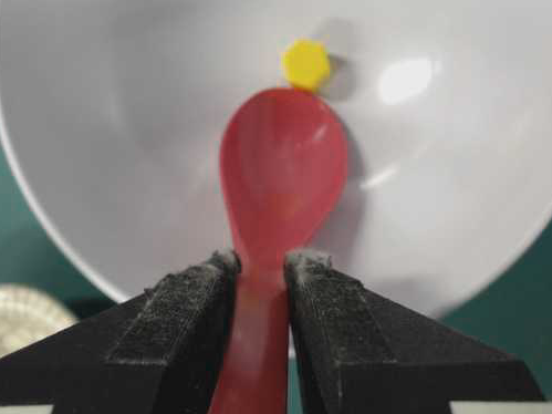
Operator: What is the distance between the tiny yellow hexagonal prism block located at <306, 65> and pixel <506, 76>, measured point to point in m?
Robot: around 0.056 meters
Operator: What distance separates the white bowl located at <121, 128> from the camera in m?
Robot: around 0.213 meters
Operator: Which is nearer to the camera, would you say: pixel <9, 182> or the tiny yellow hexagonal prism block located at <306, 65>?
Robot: the tiny yellow hexagonal prism block located at <306, 65>
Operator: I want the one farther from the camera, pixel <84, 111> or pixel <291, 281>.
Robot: pixel <84, 111>
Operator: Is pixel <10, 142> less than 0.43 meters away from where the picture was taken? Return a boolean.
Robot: true
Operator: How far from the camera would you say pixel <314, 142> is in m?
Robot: around 0.200 meters
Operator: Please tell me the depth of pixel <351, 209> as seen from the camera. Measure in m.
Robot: around 0.211 meters
